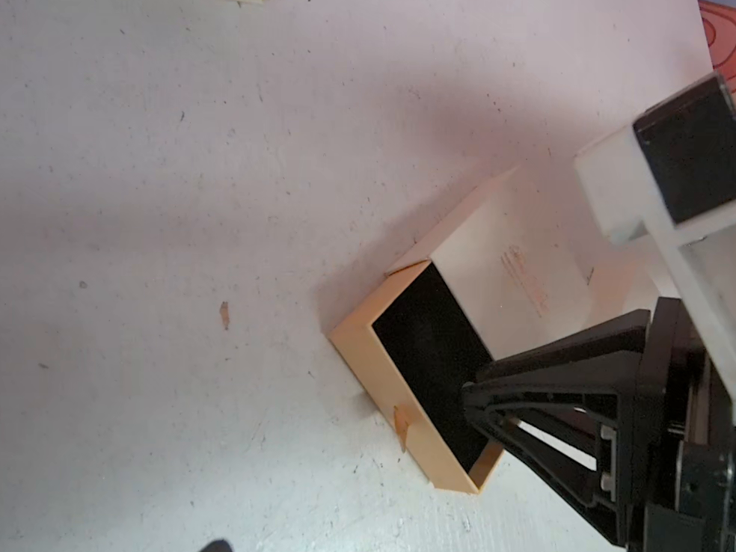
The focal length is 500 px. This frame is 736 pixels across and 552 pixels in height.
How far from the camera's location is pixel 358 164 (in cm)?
25.1

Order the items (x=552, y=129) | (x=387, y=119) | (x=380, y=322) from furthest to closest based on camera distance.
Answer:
(x=552, y=129), (x=387, y=119), (x=380, y=322)

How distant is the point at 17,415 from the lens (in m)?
0.170

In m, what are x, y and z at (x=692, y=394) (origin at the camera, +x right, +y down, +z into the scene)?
(0.102, 0.035, 0.139)

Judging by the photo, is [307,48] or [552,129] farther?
[552,129]

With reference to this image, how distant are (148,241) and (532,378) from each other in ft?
0.476

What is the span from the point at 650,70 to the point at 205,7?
43.5 centimetres

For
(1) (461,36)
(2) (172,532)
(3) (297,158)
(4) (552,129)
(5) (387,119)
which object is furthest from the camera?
(4) (552,129)

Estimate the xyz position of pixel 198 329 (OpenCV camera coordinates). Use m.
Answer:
(-0.058, 0.018, 0.199)

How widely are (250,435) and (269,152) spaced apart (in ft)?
0.353

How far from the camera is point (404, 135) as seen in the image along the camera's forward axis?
0.270 meters

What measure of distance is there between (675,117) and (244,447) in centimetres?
17.6

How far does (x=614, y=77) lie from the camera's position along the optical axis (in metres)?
0.418

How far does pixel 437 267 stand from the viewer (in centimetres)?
22.6

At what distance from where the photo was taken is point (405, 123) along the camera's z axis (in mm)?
272

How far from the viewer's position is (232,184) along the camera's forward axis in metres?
0.217

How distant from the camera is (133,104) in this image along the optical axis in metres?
0.204

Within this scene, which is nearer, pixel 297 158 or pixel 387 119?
pixel 297 158

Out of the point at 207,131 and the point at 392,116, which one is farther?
the point at 392,116

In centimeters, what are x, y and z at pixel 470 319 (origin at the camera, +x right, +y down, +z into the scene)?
(4.9, 1.9, 23.1)

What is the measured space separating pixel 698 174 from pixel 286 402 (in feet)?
0.542

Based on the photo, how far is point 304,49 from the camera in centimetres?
24.7

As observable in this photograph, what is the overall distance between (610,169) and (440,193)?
0.156 m
